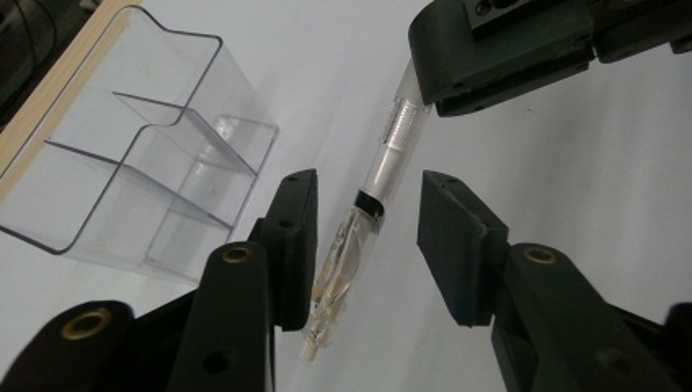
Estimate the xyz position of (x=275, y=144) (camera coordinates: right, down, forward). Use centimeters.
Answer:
(-5.3, -3.8, 26.3)

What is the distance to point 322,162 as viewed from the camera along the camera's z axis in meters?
0.25

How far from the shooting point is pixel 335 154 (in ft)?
0.82

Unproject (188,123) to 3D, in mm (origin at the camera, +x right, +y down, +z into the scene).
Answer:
(-80, -37, 179)

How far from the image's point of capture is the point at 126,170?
0.15 metres

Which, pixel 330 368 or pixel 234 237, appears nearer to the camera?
pixel 330 368

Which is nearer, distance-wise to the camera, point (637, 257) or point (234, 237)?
point (637, 257)

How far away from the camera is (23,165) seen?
16.6 centimetres

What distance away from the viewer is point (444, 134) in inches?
9.34

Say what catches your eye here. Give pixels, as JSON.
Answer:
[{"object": "clear pen", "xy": [359, 237]}]

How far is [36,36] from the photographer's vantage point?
1528 millimetres

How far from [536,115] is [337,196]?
0.14m

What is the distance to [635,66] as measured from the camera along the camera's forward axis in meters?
0.23

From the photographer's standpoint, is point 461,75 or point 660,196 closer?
point 461,75

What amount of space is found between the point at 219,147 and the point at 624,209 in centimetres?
23.3

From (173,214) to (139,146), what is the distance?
4.4cm

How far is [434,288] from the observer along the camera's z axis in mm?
203

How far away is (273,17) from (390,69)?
126 mm
